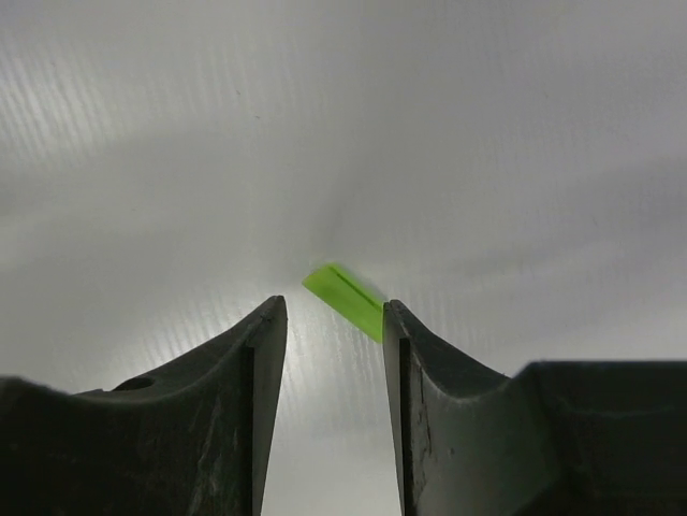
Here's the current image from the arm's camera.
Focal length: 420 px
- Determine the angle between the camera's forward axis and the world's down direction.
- 15°
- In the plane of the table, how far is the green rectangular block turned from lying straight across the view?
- 40°
